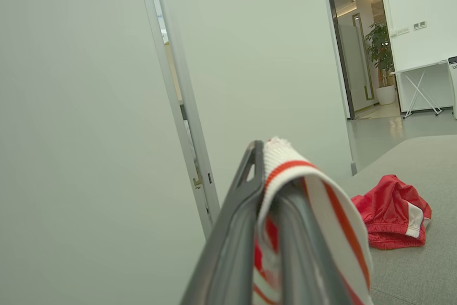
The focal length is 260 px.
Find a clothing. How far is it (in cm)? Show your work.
Position in the image: (396, 212)
Edges: (381, 179), (408, 246)
Size in pixels = √((408 − 381)² + (246 − 179)²) = 72 px
Actual size ≈ 13.7 cm
Depth = focal length × actual size ÷ size in pixels = 260 × 13.7 ÷ 72 = 49.5 cm
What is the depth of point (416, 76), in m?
3.486
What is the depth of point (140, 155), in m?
0.709
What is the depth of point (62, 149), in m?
0.586
